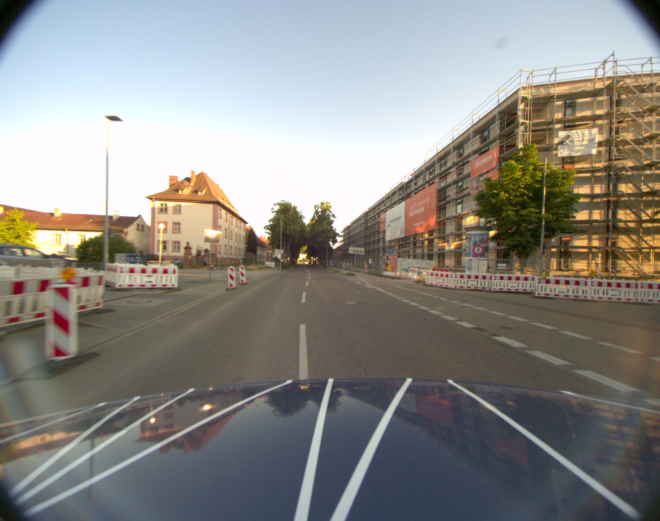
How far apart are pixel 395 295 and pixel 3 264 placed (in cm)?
1758

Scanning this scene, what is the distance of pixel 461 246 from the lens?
1046 inches

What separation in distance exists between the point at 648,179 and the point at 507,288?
14914 mm

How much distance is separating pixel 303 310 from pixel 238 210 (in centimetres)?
5725

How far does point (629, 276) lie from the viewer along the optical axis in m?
18.1

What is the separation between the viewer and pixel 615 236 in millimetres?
18326

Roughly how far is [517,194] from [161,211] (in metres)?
51.1

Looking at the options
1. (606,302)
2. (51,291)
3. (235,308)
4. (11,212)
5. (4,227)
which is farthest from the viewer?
(11,212)

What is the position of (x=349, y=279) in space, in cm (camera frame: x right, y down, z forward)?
(176, 159, 2225)

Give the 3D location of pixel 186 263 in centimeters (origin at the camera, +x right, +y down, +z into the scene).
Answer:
(-1967, 8, 3142)

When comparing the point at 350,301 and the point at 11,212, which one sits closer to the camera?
the point at 350,301

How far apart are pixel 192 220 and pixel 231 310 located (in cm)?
4012

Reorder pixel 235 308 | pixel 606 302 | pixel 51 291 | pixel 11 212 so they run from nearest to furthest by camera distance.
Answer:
1. pixel 51 291
2. pixel 235 308
3. pixel 606 302
4. pixel 11 212

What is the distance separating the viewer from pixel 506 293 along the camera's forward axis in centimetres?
1394

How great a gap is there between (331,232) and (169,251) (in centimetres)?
3534

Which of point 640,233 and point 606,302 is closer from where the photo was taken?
point 606,302

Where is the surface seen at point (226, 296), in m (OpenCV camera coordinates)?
(-4.83, 1.54, 10.65)

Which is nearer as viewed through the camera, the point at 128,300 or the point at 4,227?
the point at 128,300

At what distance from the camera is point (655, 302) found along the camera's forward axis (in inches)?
424

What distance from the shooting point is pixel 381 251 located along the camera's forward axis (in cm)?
5391

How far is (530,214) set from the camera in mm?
13551

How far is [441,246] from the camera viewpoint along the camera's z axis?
30375 mm

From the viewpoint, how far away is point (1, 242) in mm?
31928
